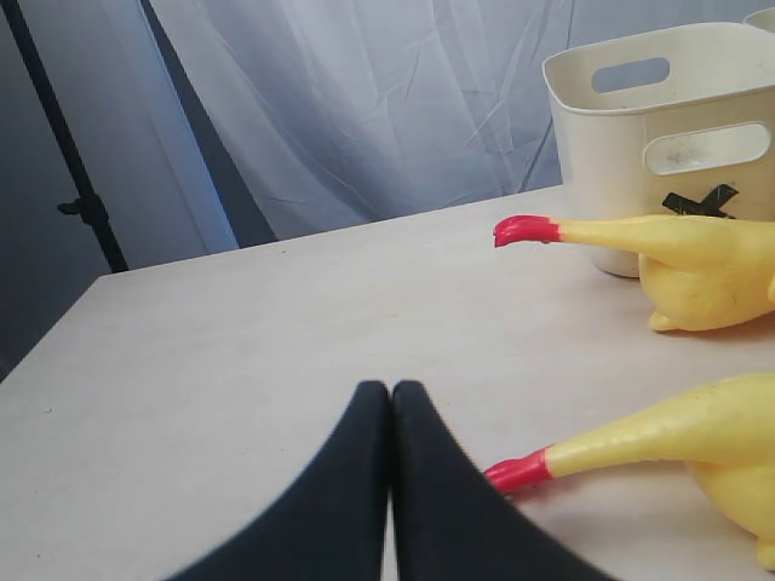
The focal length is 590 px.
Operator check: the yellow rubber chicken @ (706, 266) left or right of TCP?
right
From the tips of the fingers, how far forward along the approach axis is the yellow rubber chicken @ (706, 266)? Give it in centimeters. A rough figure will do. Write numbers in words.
twenty-five centimetres
